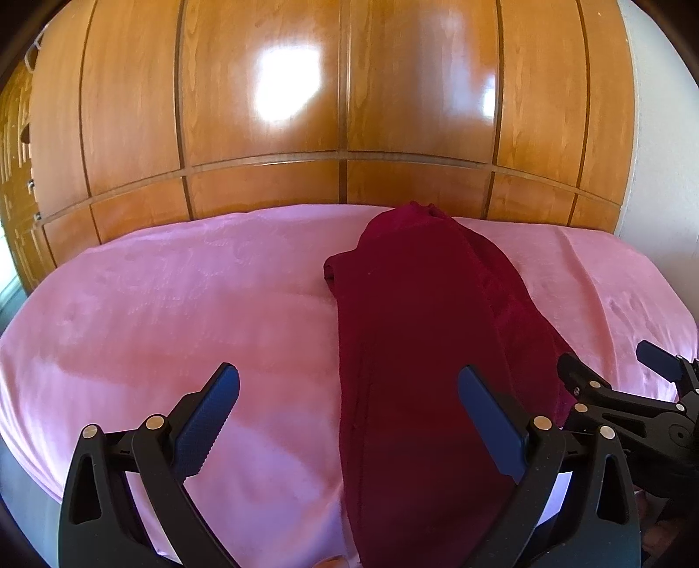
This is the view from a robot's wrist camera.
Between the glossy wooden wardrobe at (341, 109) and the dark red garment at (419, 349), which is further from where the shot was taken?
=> glossy wooden wardrobe
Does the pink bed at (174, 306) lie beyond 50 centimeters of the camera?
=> no
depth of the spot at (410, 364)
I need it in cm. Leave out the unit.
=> 18.6
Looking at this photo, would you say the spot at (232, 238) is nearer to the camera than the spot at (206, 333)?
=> no
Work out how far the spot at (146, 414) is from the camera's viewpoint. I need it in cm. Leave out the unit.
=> 16.2
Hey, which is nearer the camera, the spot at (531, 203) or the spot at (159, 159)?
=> spot at (159, 159)
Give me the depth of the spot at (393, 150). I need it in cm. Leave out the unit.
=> 54.5
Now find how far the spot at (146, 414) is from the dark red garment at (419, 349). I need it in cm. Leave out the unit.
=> 23.9
